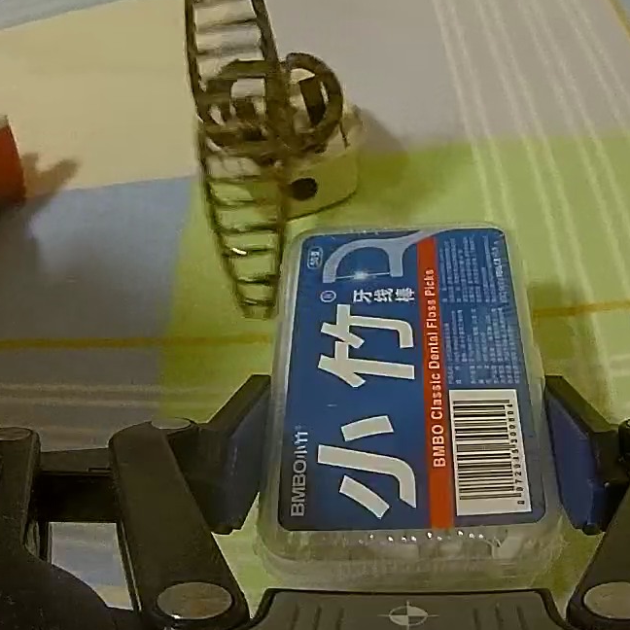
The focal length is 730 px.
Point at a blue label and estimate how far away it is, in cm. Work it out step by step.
Location: (405, 405)
Edge pixels: (288, 383), (527, 375)
Span in pixels = sqrt((527 - 288)^2 + (383 - 375)^2) = 239 px
Physical span: about 4.2 cm
Depth = focal length * physical span / span in pixels = 730 * 4.2 / 239 = 12.8 cm
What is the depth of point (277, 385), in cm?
12.7
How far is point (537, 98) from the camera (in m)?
0.255
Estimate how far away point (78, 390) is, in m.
0.197
